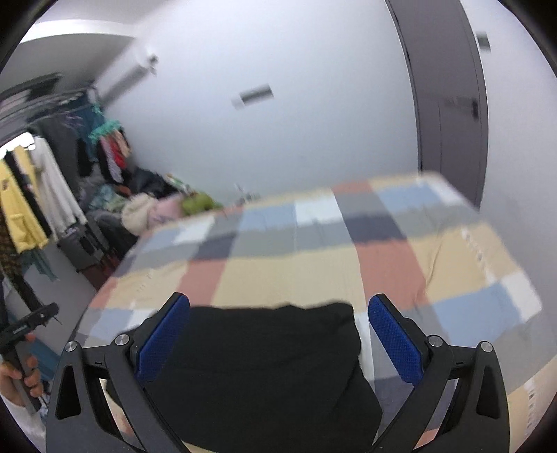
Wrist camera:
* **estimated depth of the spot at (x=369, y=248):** 61 cm.
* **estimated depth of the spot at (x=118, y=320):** 62 cm.
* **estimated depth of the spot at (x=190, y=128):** 168 cm.
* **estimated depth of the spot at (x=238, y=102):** 155 cm.
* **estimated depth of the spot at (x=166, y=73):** 136 cm.
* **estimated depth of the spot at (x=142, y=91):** 143 cm.
